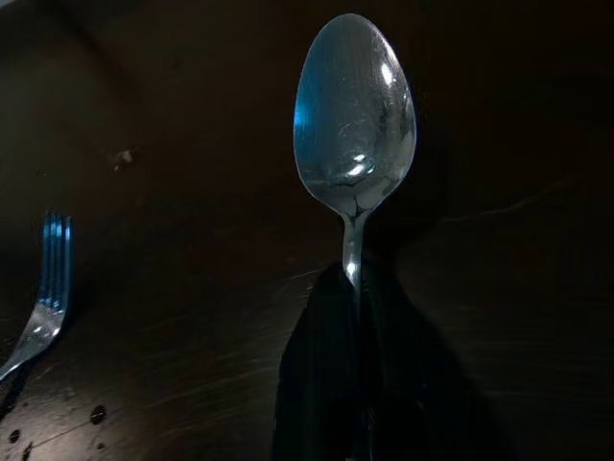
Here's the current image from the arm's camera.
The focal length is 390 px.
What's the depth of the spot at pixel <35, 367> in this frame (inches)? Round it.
6
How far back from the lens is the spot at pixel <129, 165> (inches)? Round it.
7
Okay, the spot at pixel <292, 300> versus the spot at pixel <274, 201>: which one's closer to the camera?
spot at pixel <292, 300>
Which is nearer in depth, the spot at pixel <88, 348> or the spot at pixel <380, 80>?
spot at pixel <380, 80>
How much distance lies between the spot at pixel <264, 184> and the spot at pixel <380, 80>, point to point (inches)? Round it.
2
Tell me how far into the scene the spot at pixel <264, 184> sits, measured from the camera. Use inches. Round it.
6
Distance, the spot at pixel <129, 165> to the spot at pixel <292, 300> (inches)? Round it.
5
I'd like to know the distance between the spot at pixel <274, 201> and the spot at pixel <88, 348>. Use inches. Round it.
3
